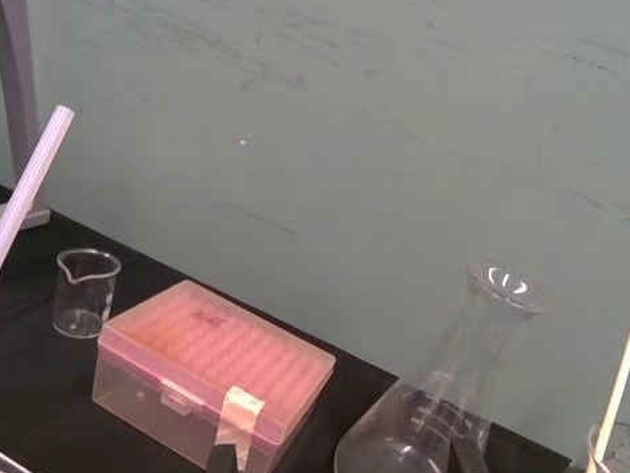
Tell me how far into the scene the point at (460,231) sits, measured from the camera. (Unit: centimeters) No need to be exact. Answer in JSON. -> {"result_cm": 63}
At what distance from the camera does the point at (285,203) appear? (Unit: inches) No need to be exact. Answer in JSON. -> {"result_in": 28}
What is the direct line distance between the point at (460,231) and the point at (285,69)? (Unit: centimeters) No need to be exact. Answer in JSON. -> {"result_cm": 29}
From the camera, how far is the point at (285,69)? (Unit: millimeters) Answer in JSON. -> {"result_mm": 657}
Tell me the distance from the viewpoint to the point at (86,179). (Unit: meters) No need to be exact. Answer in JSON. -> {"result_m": 0.79}
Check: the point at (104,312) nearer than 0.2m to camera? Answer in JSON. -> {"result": false}
